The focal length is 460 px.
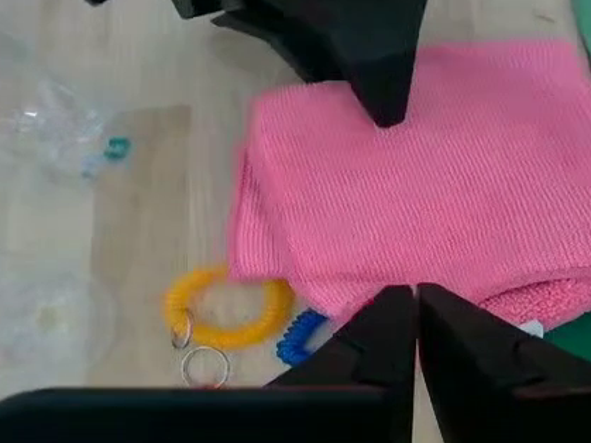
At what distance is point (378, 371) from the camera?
2.45 inches

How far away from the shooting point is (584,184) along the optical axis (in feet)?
0.519

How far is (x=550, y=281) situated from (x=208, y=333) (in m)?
0.144

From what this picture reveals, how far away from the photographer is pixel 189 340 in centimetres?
21.2

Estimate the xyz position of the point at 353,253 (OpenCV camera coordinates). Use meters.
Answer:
(0.022, 0.012, 0.169)

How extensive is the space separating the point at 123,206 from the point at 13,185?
0.232 feet

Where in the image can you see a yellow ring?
(227,309)

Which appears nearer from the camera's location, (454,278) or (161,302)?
(454,278)

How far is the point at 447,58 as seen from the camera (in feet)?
0.624

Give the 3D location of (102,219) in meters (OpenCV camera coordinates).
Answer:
(-0.096, -0.001, 0.244)

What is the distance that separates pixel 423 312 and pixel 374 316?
1.3 cm

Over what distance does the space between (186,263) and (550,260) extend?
0.515 feet

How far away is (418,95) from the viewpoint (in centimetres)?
18.6

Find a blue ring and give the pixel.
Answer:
(302, 335)

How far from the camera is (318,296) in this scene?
169 millimetres

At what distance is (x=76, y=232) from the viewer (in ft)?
0.808

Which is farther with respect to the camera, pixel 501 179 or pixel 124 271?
pixel 124 271

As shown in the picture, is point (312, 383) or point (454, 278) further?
point (454, 278)

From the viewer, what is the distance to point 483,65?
0.606 ft
